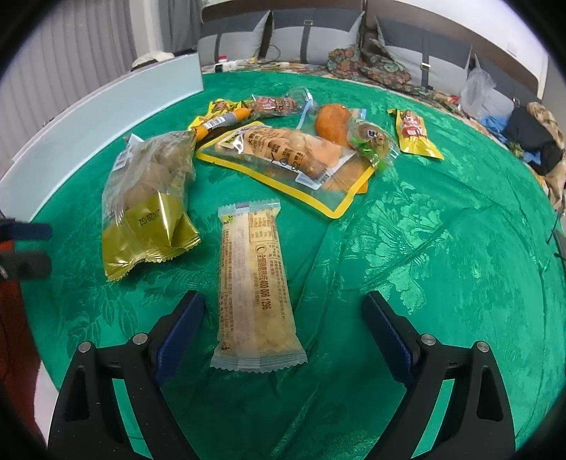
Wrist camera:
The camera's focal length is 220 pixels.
### Which lies at the greater depth: the gold-bottomed bag at column 148, row 201 or the green cloth at column 441, row 247?
the green cloth

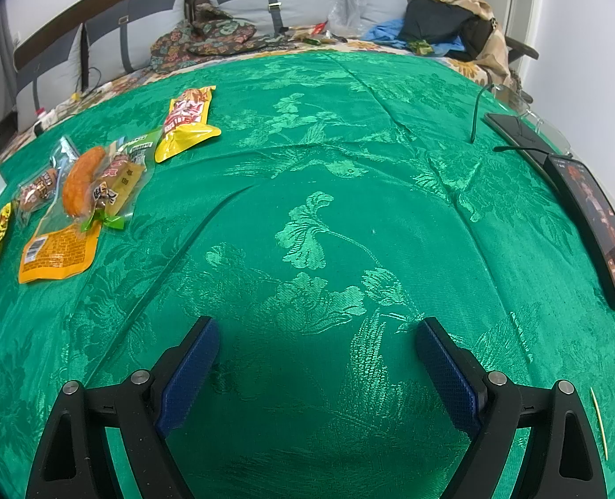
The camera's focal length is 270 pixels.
### Which lies at the greater depth: the yellow pouch at column 186, row 124 or the spot at column 445, row 355?
the yellow pouch at column 186, row 124

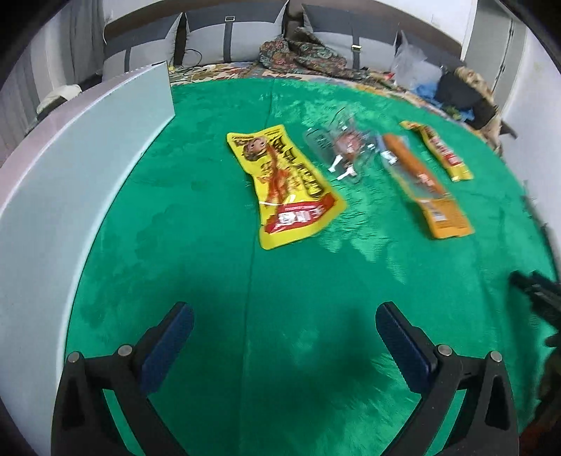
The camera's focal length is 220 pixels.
### Which lies at the greater depth: the spot at column 345, row 126 or the spot at column 186, row 267?
the spot at column 345, row 126

